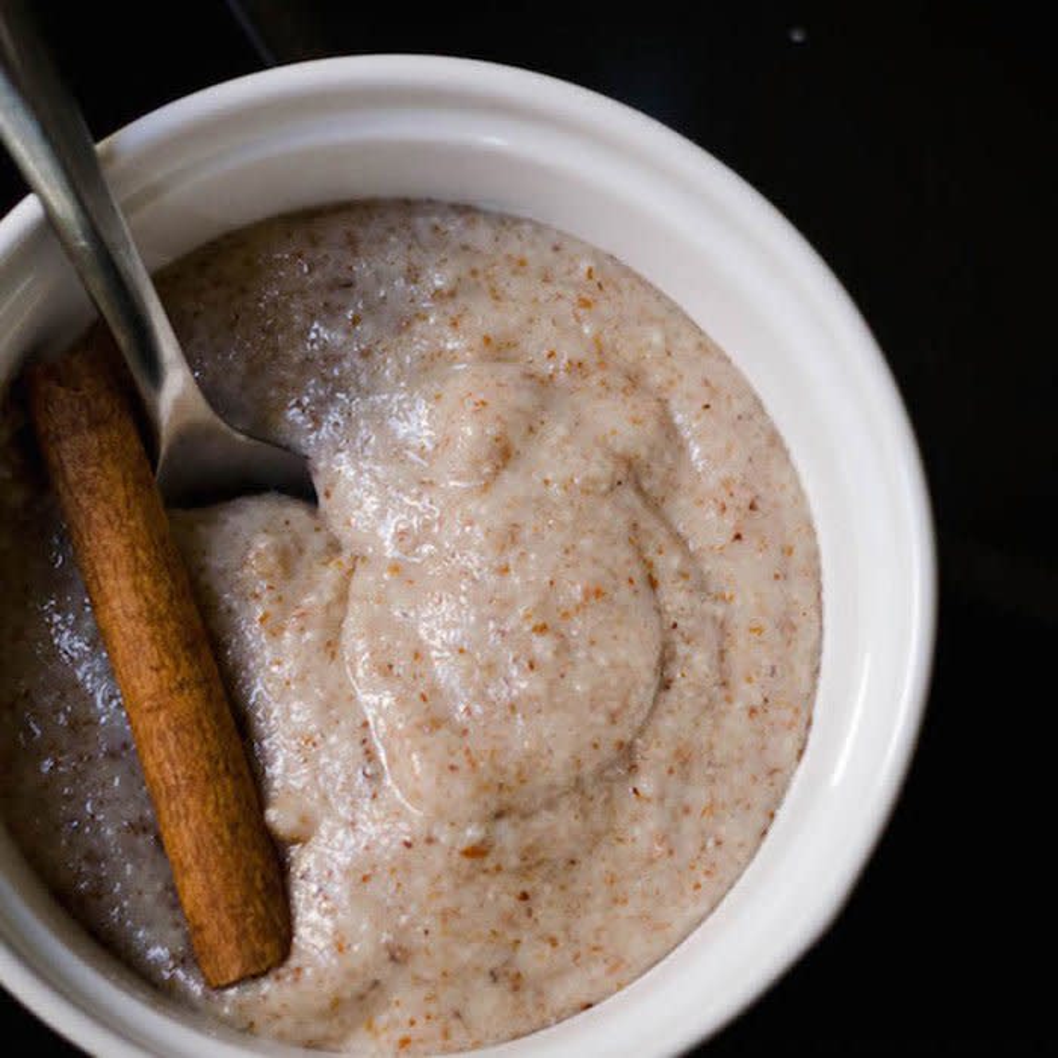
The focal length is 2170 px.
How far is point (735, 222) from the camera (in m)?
0.243
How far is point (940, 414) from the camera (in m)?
0.295
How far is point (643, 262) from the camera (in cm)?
25.5
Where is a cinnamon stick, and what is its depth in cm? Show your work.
Location: (160, 664)
Edge pixels: (65, 355), (256, 972)
Apparent span = sqrt((256 - 65)^2 + (972 - 355)^2) = 646 px
Actual span ≈ 7.1 cm
Distance = focal length * actual span / apparent span = 2170 * 7.1 / 646 = 23.8 cm
